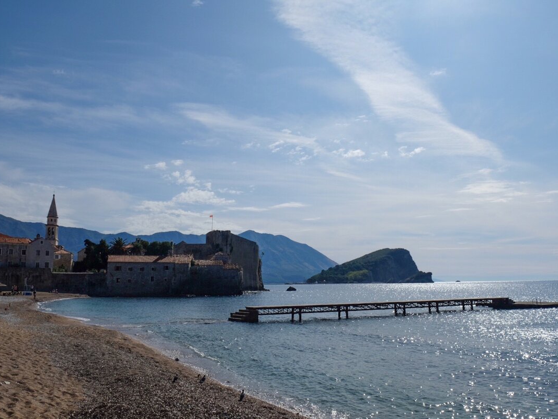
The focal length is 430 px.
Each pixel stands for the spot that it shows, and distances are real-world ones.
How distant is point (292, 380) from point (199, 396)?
738cm

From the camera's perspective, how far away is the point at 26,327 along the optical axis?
35.7 metres

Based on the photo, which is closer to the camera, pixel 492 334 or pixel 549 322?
pixel 492 334

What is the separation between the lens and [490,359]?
31.4 meters

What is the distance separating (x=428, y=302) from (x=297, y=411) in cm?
6020

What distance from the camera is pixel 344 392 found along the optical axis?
853 inches

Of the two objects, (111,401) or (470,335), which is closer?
(111,401)

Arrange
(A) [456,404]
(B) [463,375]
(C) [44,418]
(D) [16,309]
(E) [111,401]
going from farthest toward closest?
(D) [16,309] → (B) [463,375] → (A) [456,404] → (E) [111,401] → (C) [44,418]

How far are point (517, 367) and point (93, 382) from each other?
26.3 metres

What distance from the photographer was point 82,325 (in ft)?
138

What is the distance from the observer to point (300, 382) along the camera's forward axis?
2356cm

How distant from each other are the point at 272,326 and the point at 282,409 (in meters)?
34.2

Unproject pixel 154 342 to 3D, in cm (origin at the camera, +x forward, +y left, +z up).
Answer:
(3636, 1064, -1131)

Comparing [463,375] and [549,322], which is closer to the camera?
[463,375]

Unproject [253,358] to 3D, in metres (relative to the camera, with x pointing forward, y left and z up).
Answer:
(30.26, 1.81, -10.59)

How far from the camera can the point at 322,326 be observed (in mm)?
52811

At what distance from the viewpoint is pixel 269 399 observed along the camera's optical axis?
20.1m

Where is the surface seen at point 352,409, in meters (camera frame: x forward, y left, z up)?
(18.98, -3.30, -8.92)

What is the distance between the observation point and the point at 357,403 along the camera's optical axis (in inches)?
784

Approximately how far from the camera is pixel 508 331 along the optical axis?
159 ft

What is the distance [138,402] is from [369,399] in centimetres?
1065

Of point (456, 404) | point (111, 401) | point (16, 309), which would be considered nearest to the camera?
point (111, 401)

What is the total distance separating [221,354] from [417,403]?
15.8 metres
